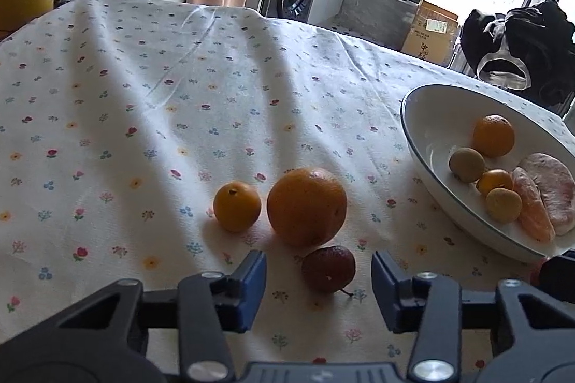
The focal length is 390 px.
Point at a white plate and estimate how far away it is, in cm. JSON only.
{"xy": [438, 115], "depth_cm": 32.0}
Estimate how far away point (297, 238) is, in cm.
19.0
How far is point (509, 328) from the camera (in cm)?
7.1
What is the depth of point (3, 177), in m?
0.167
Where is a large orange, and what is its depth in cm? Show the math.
Pixel: (308, 201)
Edges: (267, 207), (346, 207)
Apparent size = 346 - 267 = 79 px
Physical size ≈ 4.0 cm
Depth = focal length · physical size / apparent size = 390 · 4.0 / 79 = 19.7 cm
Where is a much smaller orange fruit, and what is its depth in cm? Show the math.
Pixel: (236, 206)
Edges: (227, 230), (246, 184)
Apparent size = √((246 - 227)² + (230 - 184)²) = 50 px
Physical size ≈ 2.6 cm
Depth = focal length · physical size / apparent size = 390 · 2.6 / 50 = 20.3 cm
